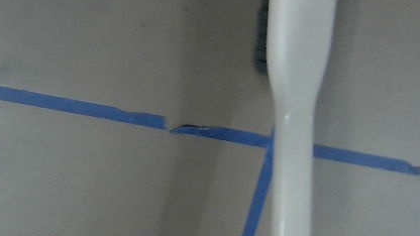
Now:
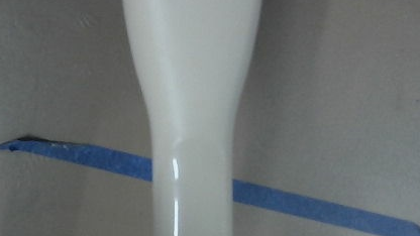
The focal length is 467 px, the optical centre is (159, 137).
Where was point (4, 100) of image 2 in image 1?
[174, 105]
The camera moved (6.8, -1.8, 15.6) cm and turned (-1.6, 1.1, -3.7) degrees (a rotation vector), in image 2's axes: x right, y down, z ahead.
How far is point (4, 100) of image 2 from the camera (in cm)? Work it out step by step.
In image 1: (174, 105)
Lens distortion: small
Corrected for the turn = (174, 105) rotated by (1.6, -1.1, 3.7) degrees = (168, 93)
Parallax in x = 168 - 4 = 164 px
Pixels from centre = 168 - 159 = 9 px
Depth = (focal length × move right - pixels from centre × move ahead) / parallax = (467 × 6.8 - 9 × 15.6) / 164 = (3175.6 - 140.4) / 164 = 3035.2 / 164 = 18.5 cm
